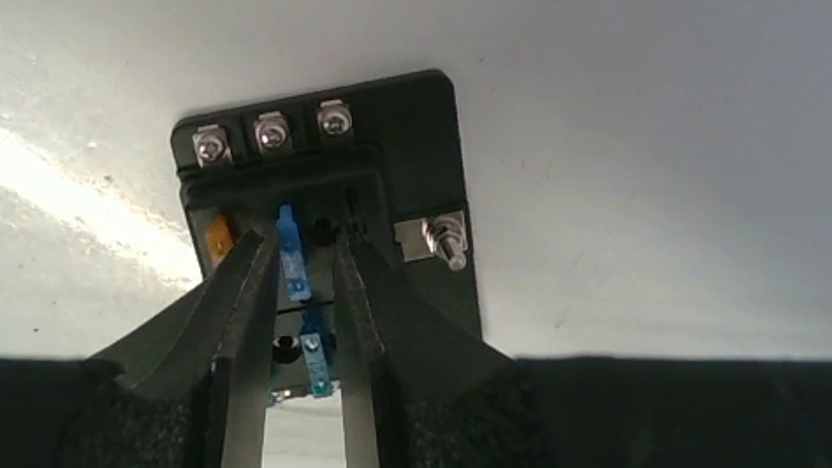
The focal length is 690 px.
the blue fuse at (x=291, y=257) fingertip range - 14 mm.
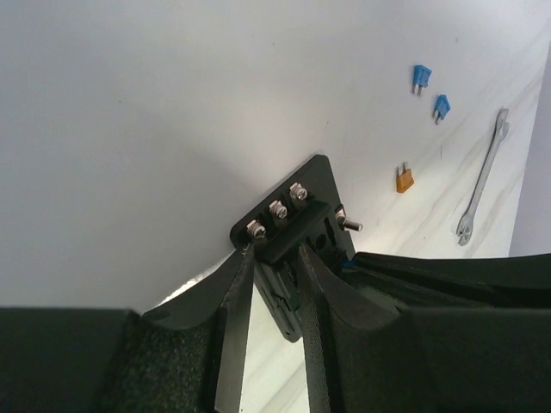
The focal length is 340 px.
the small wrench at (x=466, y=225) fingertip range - 310 mm.
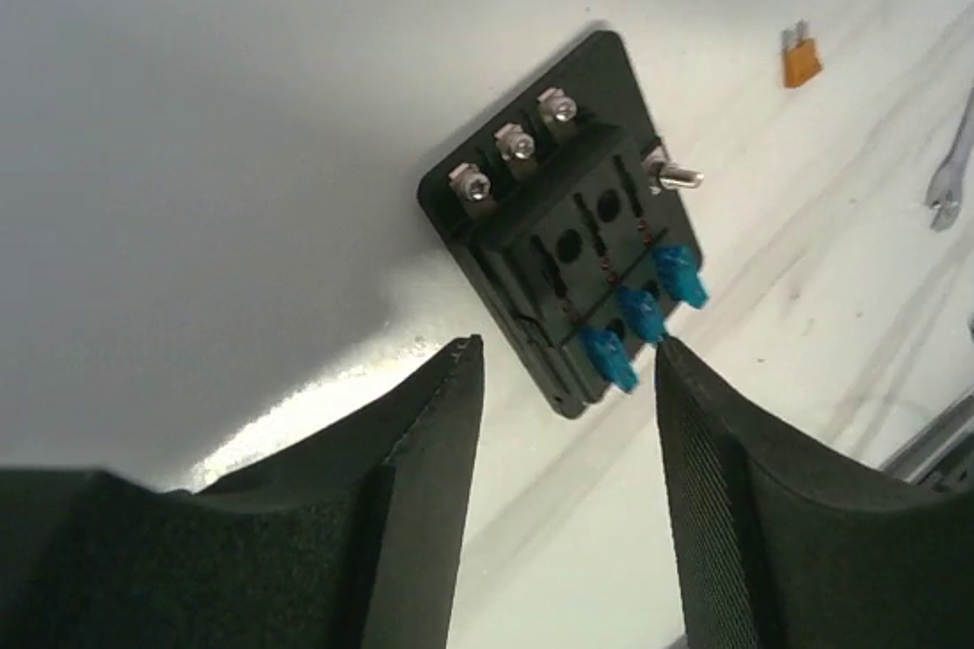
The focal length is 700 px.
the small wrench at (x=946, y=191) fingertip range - 301 mm.
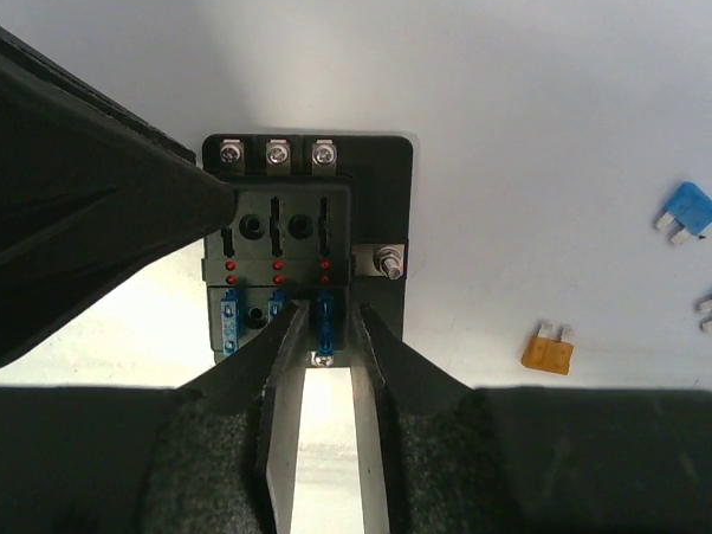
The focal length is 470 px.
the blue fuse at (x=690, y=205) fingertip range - 144 mm.
